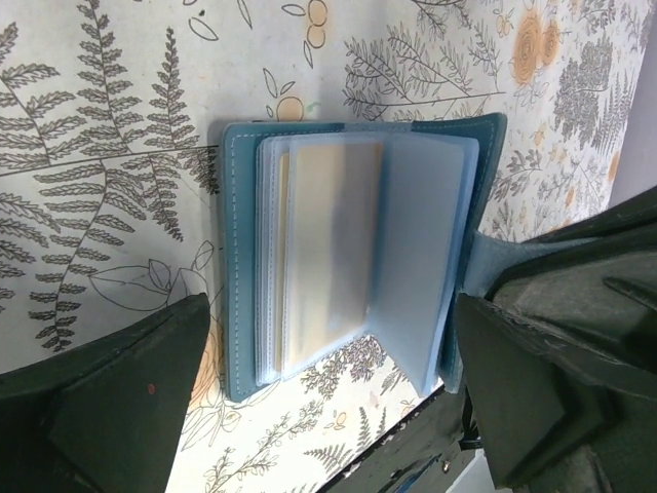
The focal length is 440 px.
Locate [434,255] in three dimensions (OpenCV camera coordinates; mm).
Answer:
(38, 3, 158)

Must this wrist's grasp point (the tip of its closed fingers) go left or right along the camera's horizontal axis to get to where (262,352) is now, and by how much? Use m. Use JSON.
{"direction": "left", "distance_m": 0.027}

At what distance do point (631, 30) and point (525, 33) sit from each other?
291 millimetres

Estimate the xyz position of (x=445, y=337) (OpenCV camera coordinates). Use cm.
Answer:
(4.4, 3.4, 16.4)

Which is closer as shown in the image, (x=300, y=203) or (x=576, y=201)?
(x=300, y=203)

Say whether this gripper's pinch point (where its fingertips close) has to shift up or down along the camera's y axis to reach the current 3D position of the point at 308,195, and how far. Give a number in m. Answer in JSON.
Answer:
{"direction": "up", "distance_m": 0.038}

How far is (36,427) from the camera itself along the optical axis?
0.065 metres

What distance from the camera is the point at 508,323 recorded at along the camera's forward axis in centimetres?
11.2

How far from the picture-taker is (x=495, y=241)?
144mm

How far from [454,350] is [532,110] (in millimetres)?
235

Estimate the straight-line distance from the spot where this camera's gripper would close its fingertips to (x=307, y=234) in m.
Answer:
0.030

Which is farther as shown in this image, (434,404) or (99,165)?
(434,404)

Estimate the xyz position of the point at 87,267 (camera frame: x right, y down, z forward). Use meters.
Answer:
(-0.067, 0.006, 0.123)

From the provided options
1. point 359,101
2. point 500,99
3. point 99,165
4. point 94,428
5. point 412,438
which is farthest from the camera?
point 412,438

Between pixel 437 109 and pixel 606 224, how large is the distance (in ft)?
0.389

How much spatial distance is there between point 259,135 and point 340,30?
2.33 inches

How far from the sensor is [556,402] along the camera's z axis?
8.1cm

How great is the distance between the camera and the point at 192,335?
13.4cm

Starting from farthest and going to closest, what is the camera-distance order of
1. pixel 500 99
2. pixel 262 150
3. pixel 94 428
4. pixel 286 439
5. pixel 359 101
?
pixel 500 99 → pixel 286 439 → pixel 359 101 → pixel 262 150 → pixel 94 428

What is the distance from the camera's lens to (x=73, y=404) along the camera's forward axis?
7.4cm

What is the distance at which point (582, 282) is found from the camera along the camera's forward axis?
13.3 cm

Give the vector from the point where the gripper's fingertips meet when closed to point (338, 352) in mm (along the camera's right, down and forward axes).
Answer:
(3, 33, 71)

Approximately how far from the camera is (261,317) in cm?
16.2

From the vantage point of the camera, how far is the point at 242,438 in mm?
185

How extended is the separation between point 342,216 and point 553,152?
294mm

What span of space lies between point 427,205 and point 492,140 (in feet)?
0.101

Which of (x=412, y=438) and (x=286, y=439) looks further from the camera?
(x=412, y=438)
